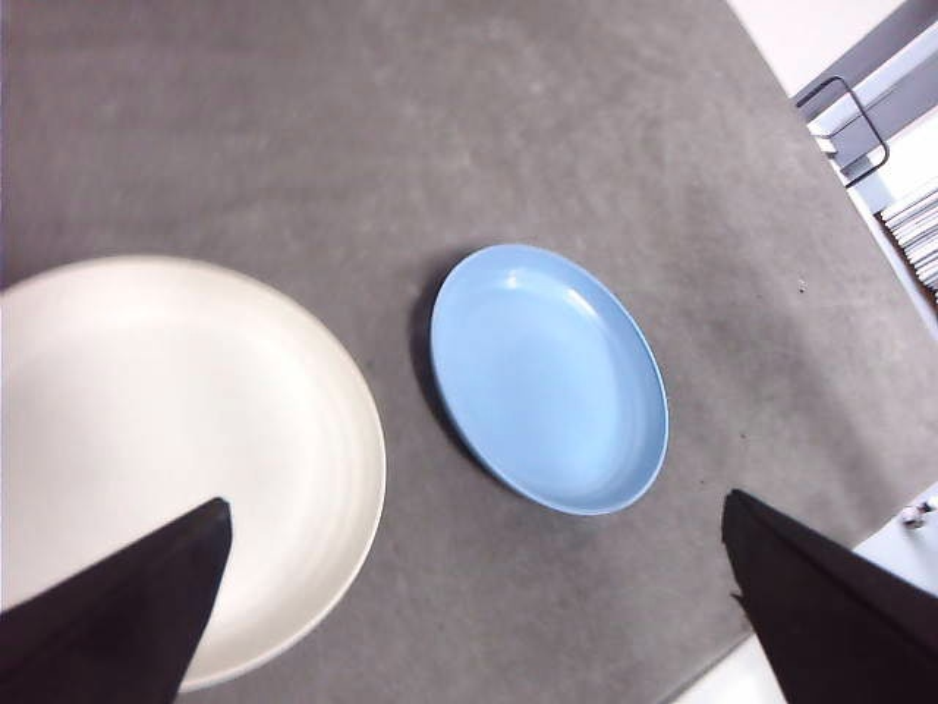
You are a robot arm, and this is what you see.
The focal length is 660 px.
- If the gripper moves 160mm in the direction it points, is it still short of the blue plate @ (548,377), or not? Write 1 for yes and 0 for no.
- 1
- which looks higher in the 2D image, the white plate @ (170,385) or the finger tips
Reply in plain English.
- In the 2D image, the white plate @ (170,385) appears higher than the finger tips.
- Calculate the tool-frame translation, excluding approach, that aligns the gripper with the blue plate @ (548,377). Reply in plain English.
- It's 48mm right and 112mm down in the gripper's frame.
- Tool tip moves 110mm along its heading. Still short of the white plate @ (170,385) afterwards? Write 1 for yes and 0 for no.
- 1
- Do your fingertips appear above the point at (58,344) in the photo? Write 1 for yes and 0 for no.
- 0.
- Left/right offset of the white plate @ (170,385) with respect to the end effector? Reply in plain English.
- Roughly 158mm left for the white plate @ (170,385).
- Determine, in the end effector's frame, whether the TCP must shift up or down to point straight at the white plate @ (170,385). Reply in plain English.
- The gripper should go down.
